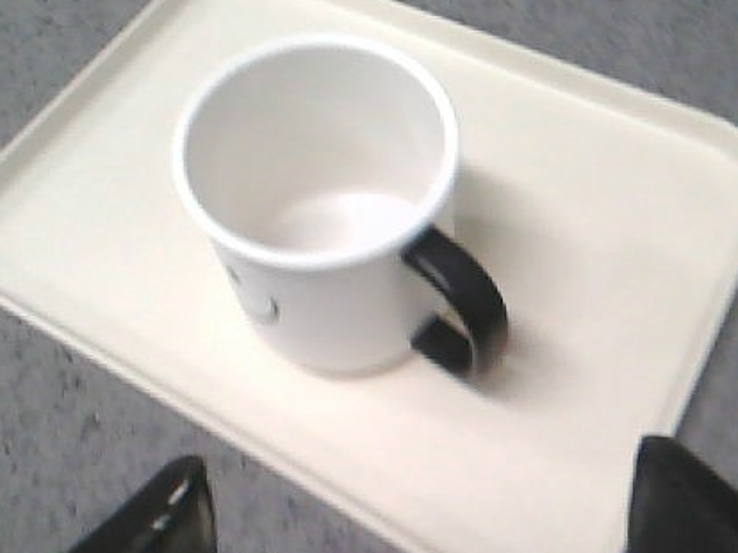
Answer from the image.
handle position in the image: 459,307
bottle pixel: no bottle visible
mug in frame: yes
